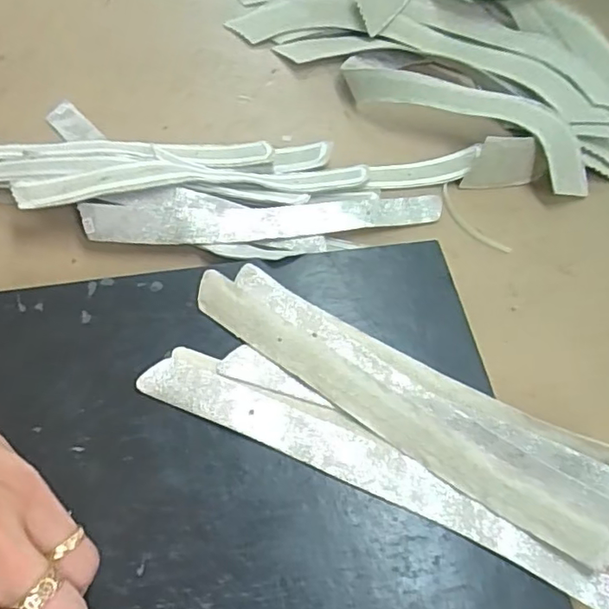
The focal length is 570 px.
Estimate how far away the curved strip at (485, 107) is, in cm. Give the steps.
Endpoints: (341, 65), (587, 180)
True size ≈ 16.4 cm
Size in pixels = √((587 − 341)² + (180 − 65)²) = 272 px
Depth = focal length × true size ÷ size in pixels = 570 × 16.4 ÷ 272 = 34.4 cm
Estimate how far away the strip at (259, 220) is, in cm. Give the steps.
Endpoints: (83, 224), (441, 218)
True size ≈ 19.0 cm
Size in pixels = √((441 − 83)² + (224 − 218)²) = 358 px
Depth = focal length × true size ÷ size in pixels = 570 × 19.0 ÷ 358 = 30.3 cm
